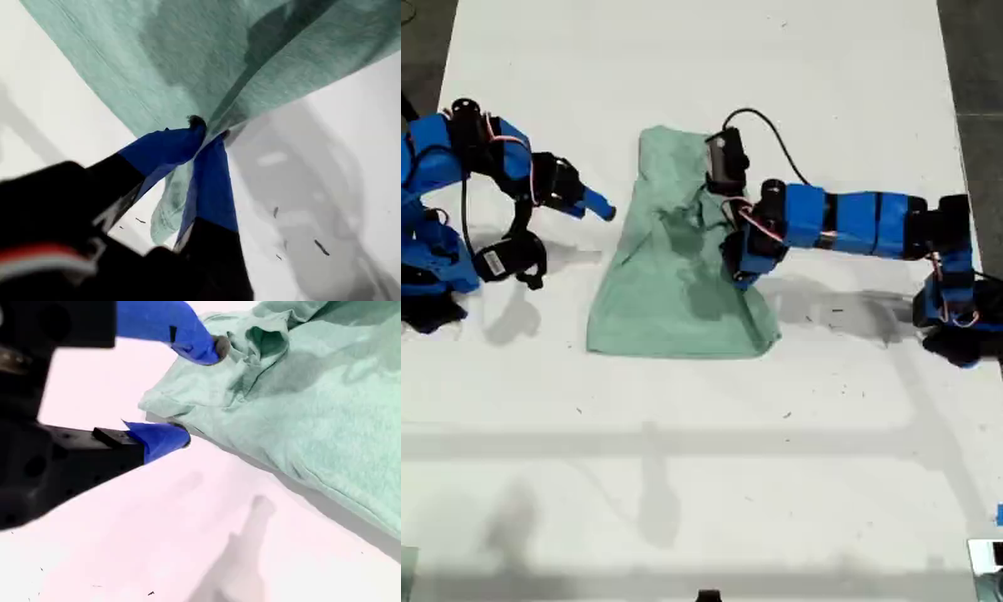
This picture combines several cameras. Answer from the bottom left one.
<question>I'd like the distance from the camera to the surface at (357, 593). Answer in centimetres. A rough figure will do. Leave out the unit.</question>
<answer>12</answer>
